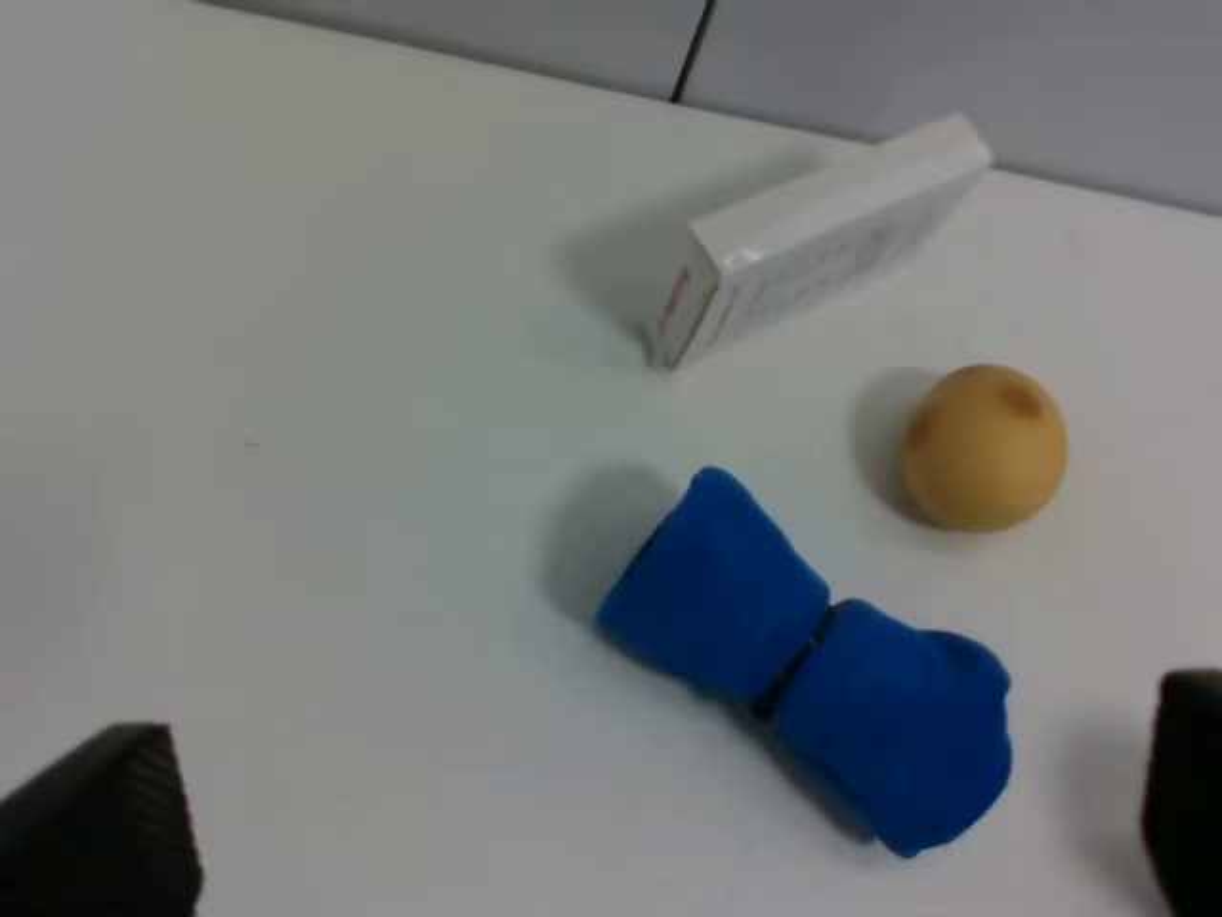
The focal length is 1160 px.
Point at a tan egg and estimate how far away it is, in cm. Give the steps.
Pixel: (984, 446)
Endpoints: (982, 365), (982, 532)
Size in the image = 532 − 365 = 167 px
Physical size ≈ 6.7 cm
Distance = focal length × physical size / size in the image = 1160 × 6.7 / 167 = 46.5 cm
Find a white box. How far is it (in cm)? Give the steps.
Pixel: (821, 237)
Endpoints: (660, 305), (989, 152)
Size in the image = √((989 − 660)² + (305 − 152)²) = 363 px
Physical size ≈ 14.9 cm
Distance = focal length × physical size / size in the image = 1160 × 14.9 / 363 = 47.6 cm
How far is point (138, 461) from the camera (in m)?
0.412
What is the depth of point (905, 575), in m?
0.472
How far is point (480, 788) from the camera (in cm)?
38.9
